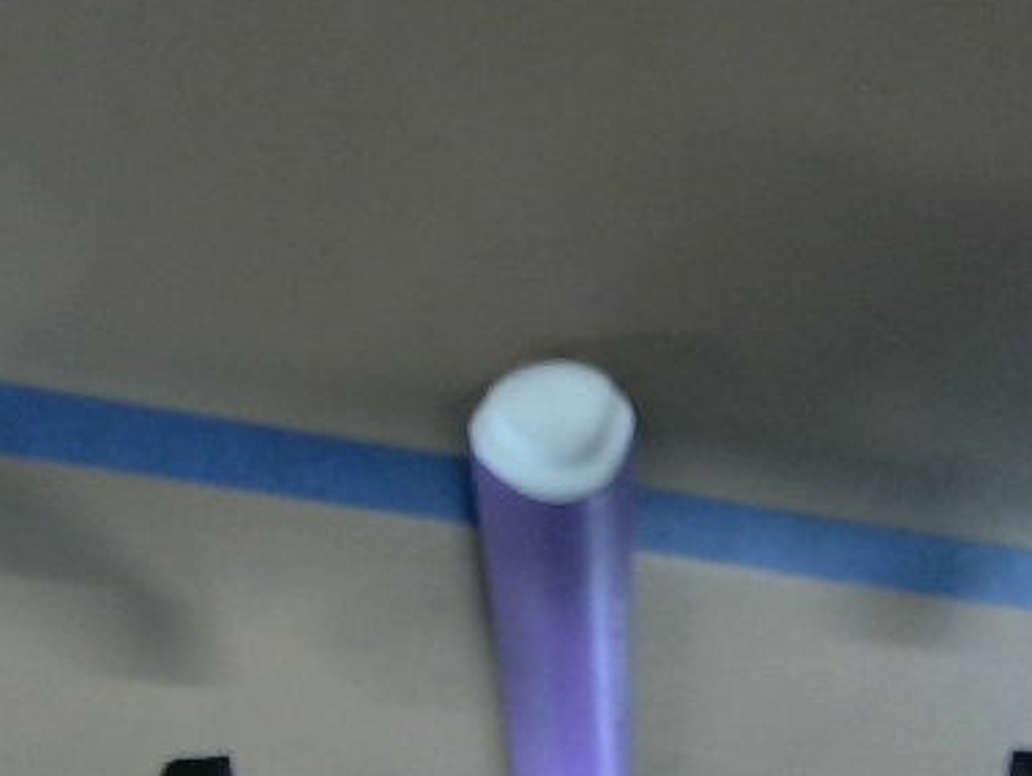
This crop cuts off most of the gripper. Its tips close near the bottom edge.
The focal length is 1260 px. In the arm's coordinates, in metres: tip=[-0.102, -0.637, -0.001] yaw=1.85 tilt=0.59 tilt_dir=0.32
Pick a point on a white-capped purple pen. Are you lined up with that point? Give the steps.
White-capped purple pen: at (555, 430)
Spot straight below the gripper: (624, 748)
Error right in the picture ≈ -0.009 m
Error up in the picture ≈ 0.058 m
Picture right, in the arm's axes = (cos(yaw), sin(yaw)) = (cos(1.85), sin(1.85)) = (-0.276, 0.961)
Picture up, in the arm's axes = (-sin(yaw), cos(yaw)) = (-0.961, -0.276)
Move = error right × picture right + error up × picture up = -0.009 × (-0.276, 0.961) + 0.058 × (-0.961, -0.276) = (-0.053, -0.025) m
Target = tip + move = (-0.102, -0.637) + (-0.053, -0.025) = (-0.155, -0.662) m
Length of the move = √((-0.053)² + (-0.025)²) = 0.059 m
Lined up (within 0.02 m)? 0.059 ≥ 0.02, so no
